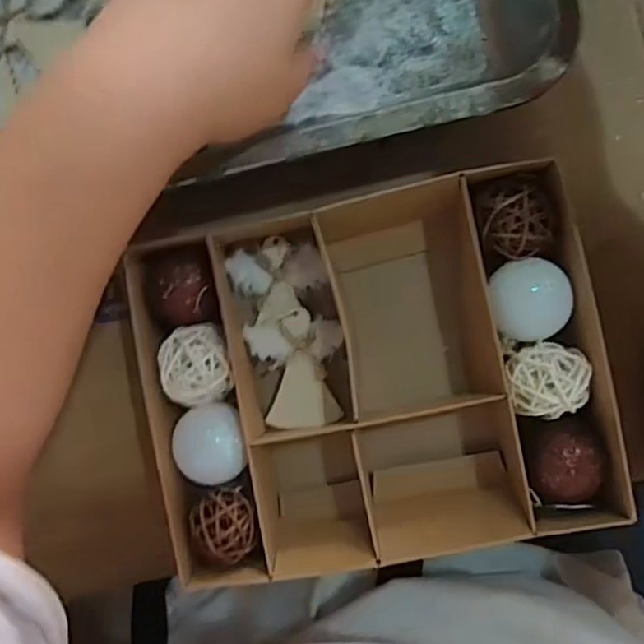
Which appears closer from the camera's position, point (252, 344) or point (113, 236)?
point (113, 236)

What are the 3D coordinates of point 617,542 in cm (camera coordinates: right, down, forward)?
(18.5, 13.8, 40.4)

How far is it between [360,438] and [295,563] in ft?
0.22

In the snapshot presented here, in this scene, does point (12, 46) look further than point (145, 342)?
Yes

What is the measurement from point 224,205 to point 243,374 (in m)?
0.11

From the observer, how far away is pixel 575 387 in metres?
0.28

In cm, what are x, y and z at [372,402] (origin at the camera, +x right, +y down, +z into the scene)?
(2.6, 4.2, 33.0)

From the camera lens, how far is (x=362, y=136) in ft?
0.93

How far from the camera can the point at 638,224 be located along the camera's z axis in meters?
0.31

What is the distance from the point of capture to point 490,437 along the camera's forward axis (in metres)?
0.32

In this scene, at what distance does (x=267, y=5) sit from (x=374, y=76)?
8.4cm

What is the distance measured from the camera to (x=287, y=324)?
32.2 centimetres

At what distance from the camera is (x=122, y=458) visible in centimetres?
38.4

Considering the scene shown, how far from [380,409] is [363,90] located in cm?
16.5

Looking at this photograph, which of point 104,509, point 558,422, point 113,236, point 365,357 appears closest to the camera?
point 113,236

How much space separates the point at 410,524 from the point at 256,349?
0.11m

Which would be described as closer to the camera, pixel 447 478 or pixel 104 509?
pixel 447 478

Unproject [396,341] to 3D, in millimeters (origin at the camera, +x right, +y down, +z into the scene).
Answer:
(39, 10, 330)

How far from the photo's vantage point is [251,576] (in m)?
0.30

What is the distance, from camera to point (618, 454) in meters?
0.28

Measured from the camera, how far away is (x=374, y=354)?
1.088 feet

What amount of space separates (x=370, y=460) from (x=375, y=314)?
0.07m

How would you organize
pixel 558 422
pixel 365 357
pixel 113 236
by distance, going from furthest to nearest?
1. pixel 365 357
2. pixel 558 422
3. pixel 113 236
